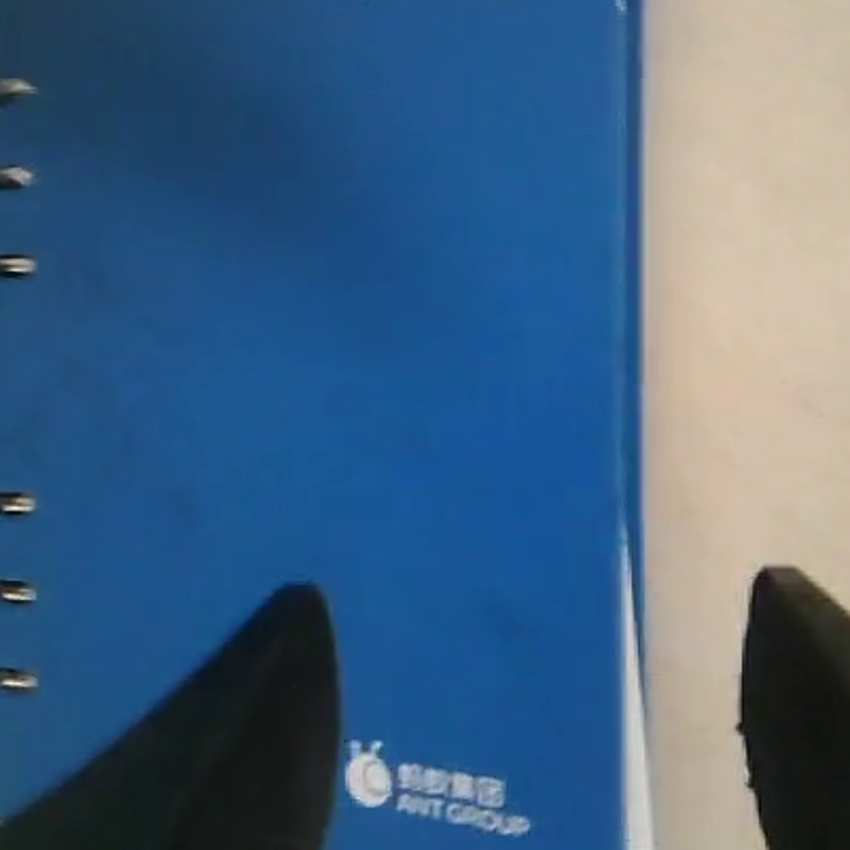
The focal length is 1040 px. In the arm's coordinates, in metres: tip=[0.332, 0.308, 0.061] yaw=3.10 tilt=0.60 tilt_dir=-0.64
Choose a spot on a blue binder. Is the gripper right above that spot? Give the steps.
Blue binder: pixel (302, 291)
Where the gripper would land: (713, 566)
Offset right in the picture ≈ -0.076 m
Offset up in the picture ≈ 0.045 m
Picture right, in the arm's axes = (cos(yaw), sin(yaw)) = (cos(3.10), sin(3.10)) = (-0.999, 0.042)
Picture up, in the arm's axes = (-sin(yaw), cos(yaw)) = (-0.042, -0.999)
Move = offset right · picture right + offset up · picture up = -0.076 · (-0.999, 0.042) + 0.045 · (-0.042, -0.999) = (0.074, -0.048) m
Target = tip + move = (0.332, 0.308) + (0.074, -0.048) = (0.406, 0.260) m
Length of the move = √(0.074² + (-0.048)²) = 0.088 m
Lined up (within 0.02 m)? 0.088 ≥ 0.02, so no
